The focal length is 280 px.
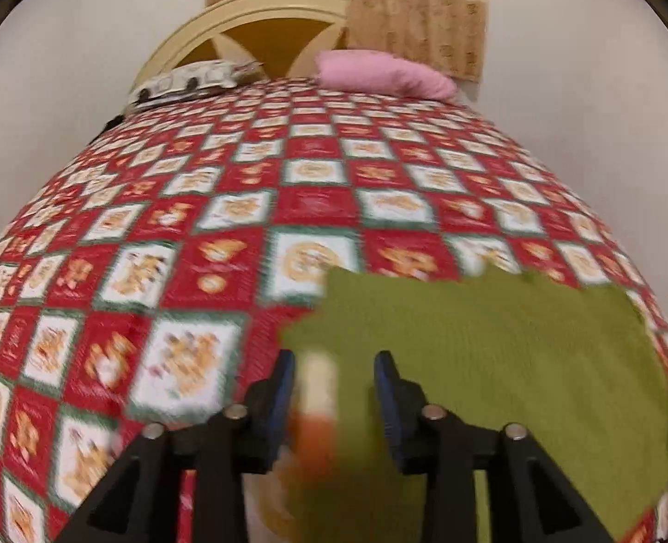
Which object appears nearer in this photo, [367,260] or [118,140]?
[367,260]

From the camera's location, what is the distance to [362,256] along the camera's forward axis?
25.7 cm

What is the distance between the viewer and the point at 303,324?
185 mm

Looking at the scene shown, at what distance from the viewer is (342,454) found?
12.2cm

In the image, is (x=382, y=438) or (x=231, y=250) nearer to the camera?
(x=382, y=438)

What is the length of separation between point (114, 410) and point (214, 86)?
1168mm

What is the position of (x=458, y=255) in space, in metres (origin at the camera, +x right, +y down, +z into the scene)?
(0.124, -0.017, 0.266)

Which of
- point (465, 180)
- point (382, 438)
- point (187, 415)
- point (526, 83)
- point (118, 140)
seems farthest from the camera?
point (526, 83)

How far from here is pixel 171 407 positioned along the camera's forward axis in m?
0.15

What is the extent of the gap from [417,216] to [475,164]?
0.907 feet

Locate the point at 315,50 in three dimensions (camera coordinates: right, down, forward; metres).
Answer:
(-0.088, -1.112, 1.098)

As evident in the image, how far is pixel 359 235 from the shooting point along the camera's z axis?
27.5cm

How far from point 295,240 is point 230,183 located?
0.542 feet

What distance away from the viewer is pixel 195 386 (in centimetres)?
16.3

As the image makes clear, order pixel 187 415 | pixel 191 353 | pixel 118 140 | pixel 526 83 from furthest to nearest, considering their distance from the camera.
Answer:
pixel 526 83 → pixel 118 140 → pixel 191 353 → pixel 187 415

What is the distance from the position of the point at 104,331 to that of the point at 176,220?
155mm

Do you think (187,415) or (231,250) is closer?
(187,415)

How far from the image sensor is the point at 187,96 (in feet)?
2.94

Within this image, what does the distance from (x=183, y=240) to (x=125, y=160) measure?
442mm

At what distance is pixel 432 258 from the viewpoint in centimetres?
26.0

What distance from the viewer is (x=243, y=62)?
1018 millimetres

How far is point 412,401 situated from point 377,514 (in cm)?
7.5

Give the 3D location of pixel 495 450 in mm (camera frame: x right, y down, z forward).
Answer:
(47, 51, 60)
